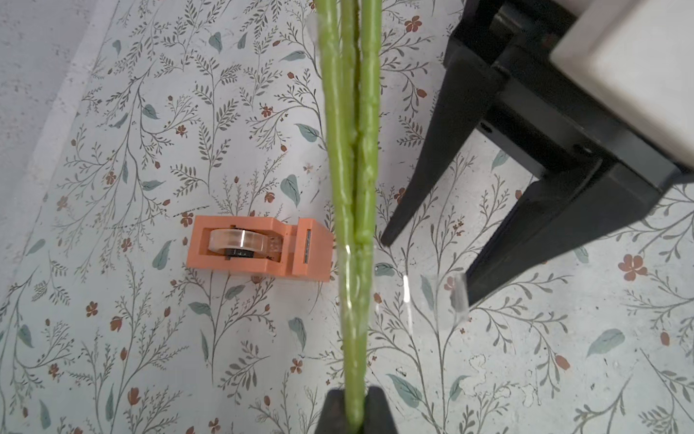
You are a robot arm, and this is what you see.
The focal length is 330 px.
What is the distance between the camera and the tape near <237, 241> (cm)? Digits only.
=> 27.1
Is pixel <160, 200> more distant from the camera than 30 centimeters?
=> Yes
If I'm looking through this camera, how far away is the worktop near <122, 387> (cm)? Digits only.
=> 34.3
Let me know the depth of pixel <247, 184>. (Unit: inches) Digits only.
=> 14.1
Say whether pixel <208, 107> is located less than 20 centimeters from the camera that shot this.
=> No
